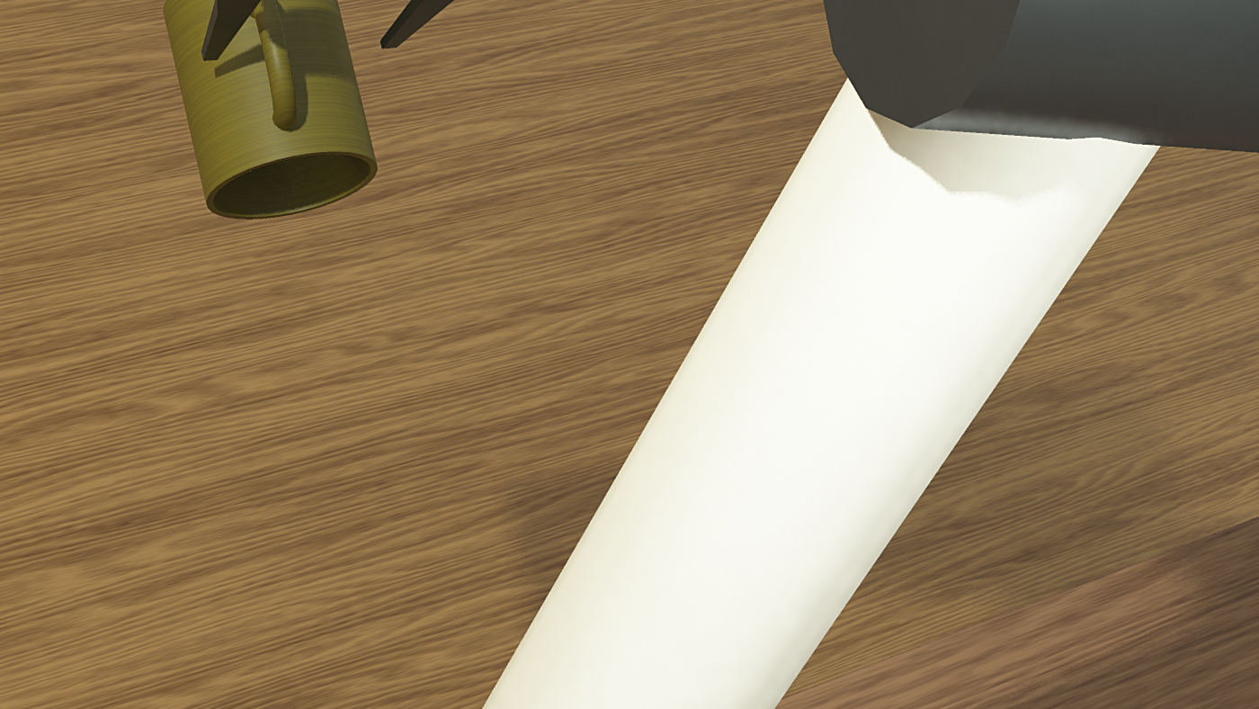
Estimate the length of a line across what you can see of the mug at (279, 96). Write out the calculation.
True span ≈ 7.3 cm
Opposite edges: (187, 117), (356, 79)
Apparent span = √((356 - 187)² + (117 - 79)²) = 173 px
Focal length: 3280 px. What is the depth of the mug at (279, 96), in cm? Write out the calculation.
Depth = focal length · true span / apparent span = 3280 · 7.3 / 173 = 138.4 cm
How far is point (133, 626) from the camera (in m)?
2.530
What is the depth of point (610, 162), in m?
3.243
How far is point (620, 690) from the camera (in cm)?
102.6
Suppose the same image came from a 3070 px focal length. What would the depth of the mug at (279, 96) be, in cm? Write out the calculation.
Depth = focal length · true span / apparent span = 3070 · 7.3 / 173 = 129.5 cm
